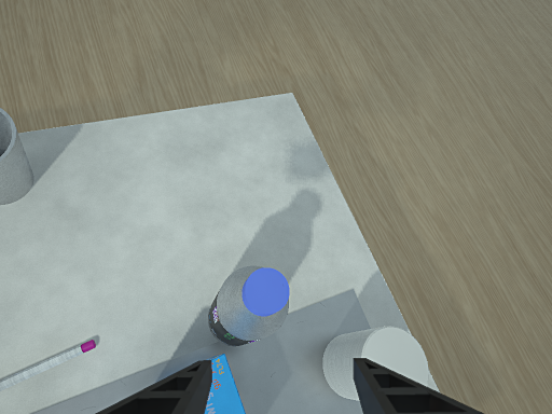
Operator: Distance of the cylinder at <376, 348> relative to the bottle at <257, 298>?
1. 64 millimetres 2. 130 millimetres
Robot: 2
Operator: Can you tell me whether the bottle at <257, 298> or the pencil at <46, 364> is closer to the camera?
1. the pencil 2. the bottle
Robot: 2
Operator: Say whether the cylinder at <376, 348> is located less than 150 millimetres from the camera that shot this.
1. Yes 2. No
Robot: 2
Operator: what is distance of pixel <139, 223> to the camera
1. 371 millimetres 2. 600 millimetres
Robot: 1
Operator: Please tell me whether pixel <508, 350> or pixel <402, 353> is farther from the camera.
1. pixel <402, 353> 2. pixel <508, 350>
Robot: 2
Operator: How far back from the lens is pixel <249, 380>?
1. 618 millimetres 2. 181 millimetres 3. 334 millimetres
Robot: 3
